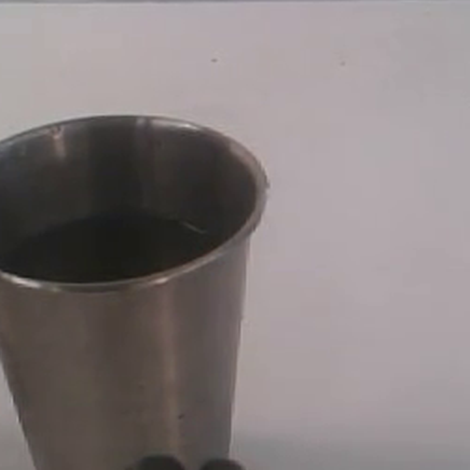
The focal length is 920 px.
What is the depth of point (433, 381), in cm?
36.3
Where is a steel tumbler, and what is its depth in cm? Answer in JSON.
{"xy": [109, 319], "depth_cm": 22.1}
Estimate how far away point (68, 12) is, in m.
0.695
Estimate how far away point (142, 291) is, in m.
0.217
